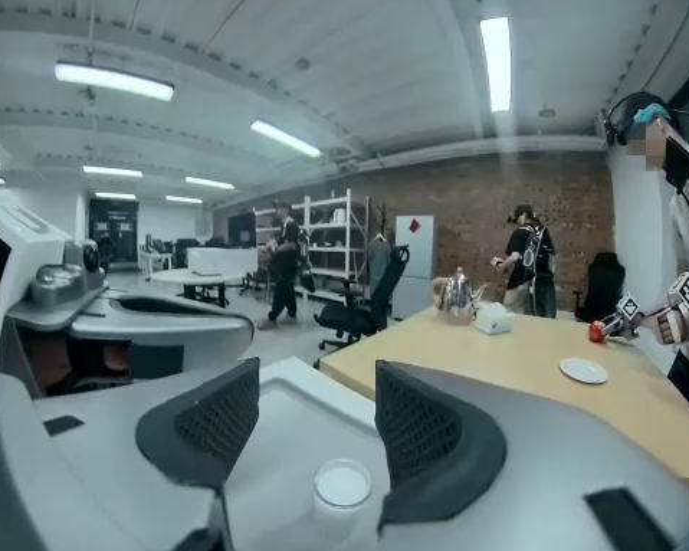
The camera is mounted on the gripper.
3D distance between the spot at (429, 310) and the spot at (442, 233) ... 2.49 metres.
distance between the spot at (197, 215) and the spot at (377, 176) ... 4.67 metres.
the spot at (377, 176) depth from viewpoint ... 3.67 metres.
